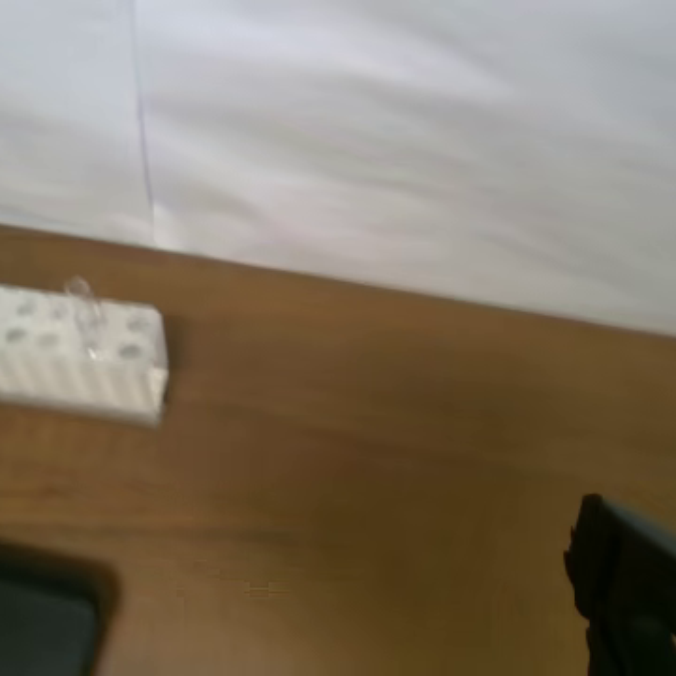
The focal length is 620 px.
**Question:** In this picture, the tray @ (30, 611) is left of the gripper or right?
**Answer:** Left.

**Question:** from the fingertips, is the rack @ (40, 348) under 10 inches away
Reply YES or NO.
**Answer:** NO.

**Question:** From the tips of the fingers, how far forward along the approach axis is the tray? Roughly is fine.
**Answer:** Approximately 7 inches.

